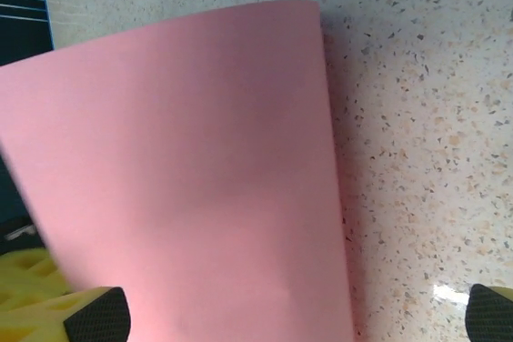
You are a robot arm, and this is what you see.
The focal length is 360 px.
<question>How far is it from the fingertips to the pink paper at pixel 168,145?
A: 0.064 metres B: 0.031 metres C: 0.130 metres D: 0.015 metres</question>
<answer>A</answer>
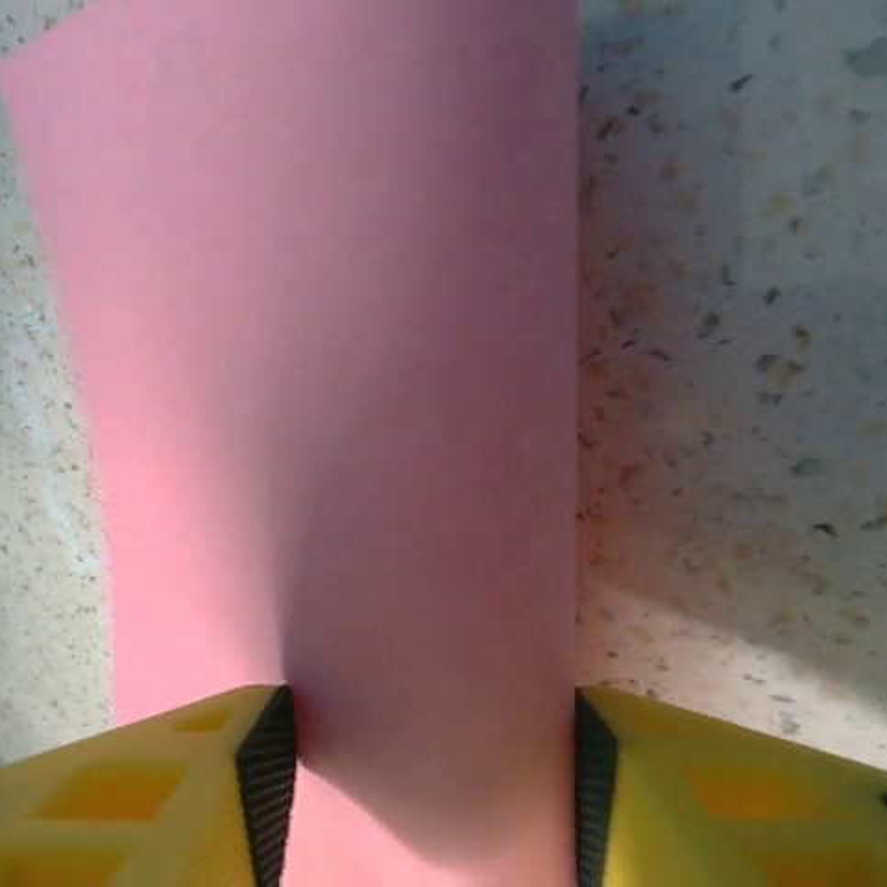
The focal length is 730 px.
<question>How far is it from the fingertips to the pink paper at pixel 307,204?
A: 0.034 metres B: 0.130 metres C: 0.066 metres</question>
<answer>C</answer>
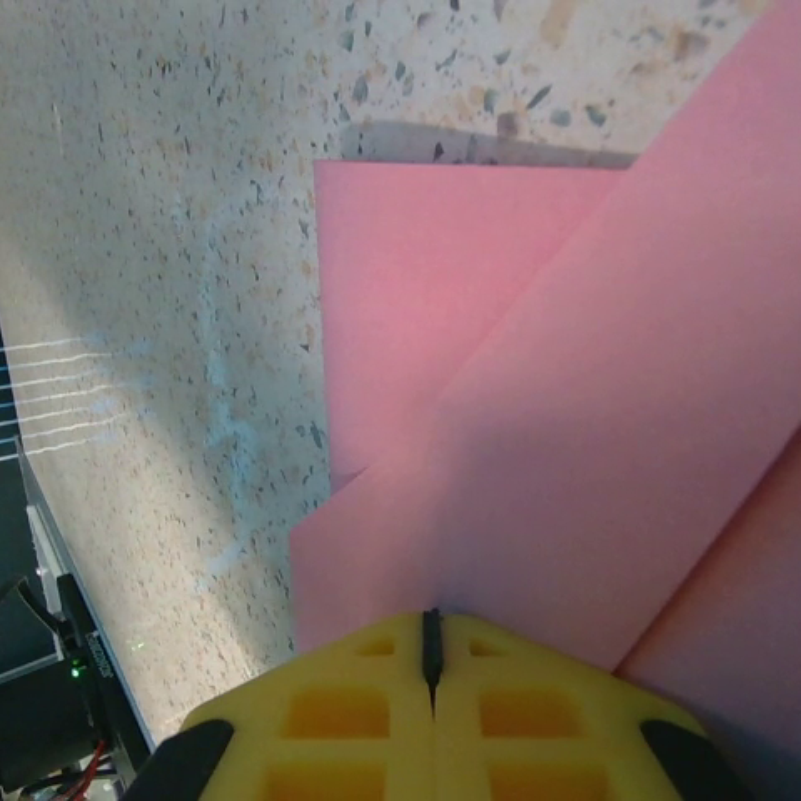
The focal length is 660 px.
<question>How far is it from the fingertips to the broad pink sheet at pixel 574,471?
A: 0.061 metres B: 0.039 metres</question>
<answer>B</answer>
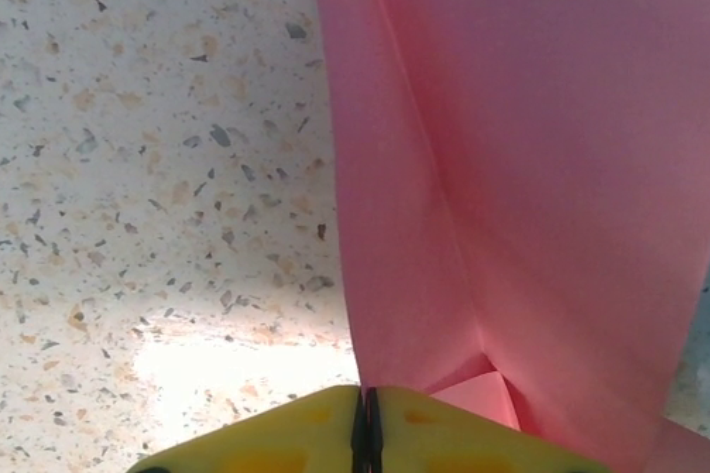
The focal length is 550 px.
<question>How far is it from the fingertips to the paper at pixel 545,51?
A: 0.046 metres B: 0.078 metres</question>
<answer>B</answer>
